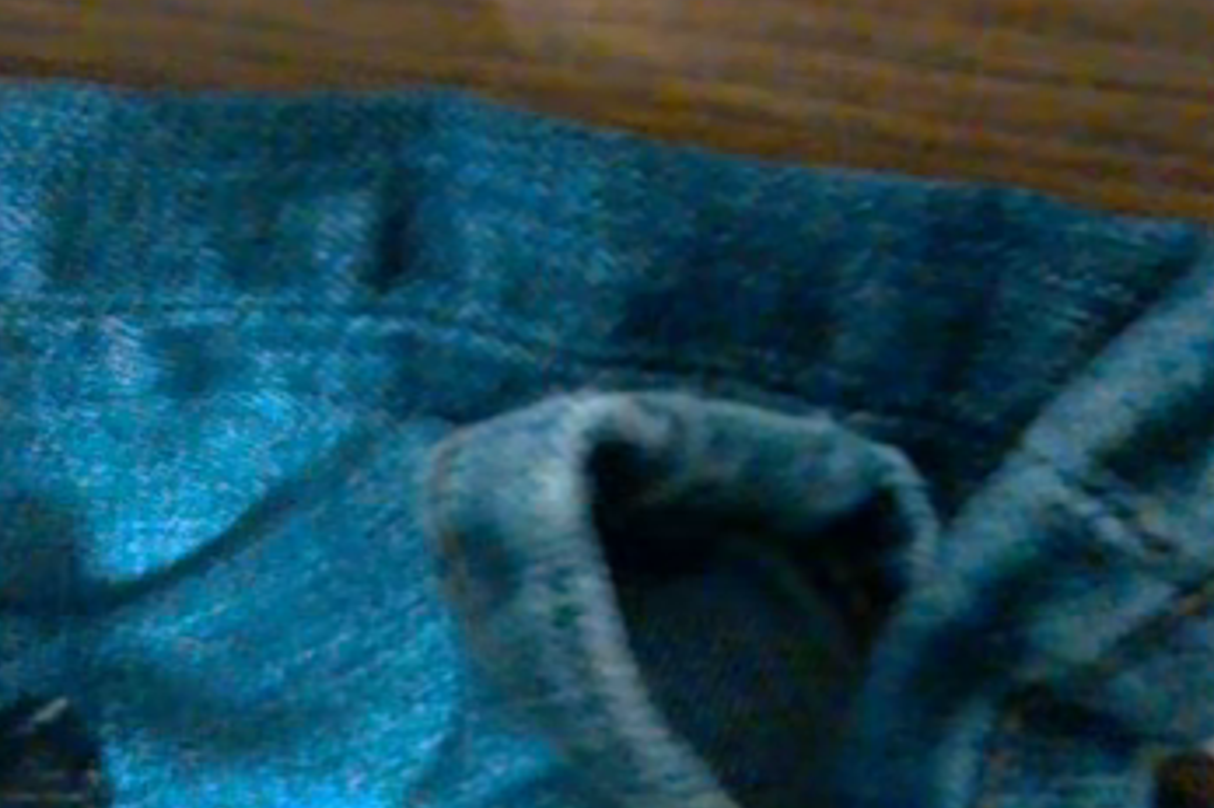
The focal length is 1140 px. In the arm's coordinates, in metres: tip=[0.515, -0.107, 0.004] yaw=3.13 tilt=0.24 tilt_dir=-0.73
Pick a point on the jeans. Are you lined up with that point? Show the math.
Jeans: at (641, 529)
Going straight down, the gripper lands at: (522, 762)
Offset right in the image ~ 0.010 m
Offset up in the image ~ 0.021 m
Image right, in the arm's axes = (cos(yaw), sin(yaw)) = (cos(3.13), sin(3.13)) = (-1.000, 0.012)
Image up, in the arm's axes = (-sin(yaw), cos(yaw)) = (-0.012, -1.000)
Move = offset right * image right + offset up * image up = 0.010 * (-1.000, 0.012) + 0.021 * (-0.012, -1.000) = (-0.010, -0.021) m
Target = tip + move = (0.515, -0.107) + (-0.010, -0.021) = (0.505, -0.128) m
Distance to move = sqrt((-0.010)**2 + (-0.021)**2) = 0.023 m
Lined up (within 0.02 m)? 0.023 >= 0.02, so no
